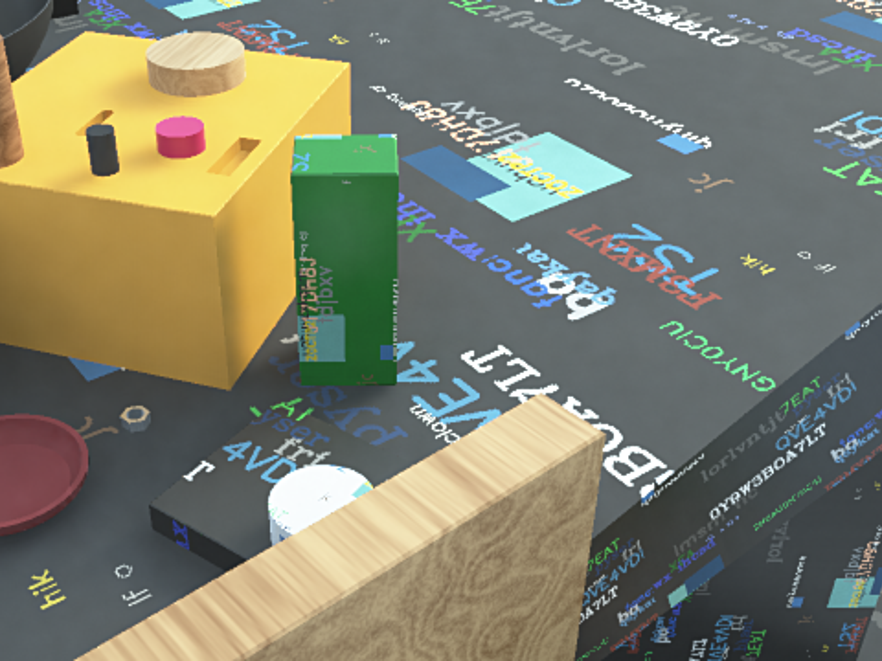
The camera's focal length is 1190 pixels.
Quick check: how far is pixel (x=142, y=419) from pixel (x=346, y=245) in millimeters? 103
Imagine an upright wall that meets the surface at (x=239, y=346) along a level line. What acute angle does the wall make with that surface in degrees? 0
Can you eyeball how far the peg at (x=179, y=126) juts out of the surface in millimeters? 9
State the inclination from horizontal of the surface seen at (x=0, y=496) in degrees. 0
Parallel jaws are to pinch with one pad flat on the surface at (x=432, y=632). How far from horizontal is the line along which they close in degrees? 0
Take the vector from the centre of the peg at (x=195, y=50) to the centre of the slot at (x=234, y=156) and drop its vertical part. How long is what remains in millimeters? 83
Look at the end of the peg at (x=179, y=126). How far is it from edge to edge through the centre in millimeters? 19
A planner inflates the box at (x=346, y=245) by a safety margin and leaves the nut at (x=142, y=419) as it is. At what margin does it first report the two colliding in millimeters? 61
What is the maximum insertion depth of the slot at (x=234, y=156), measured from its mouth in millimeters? 6
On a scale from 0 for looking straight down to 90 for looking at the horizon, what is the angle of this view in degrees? 55
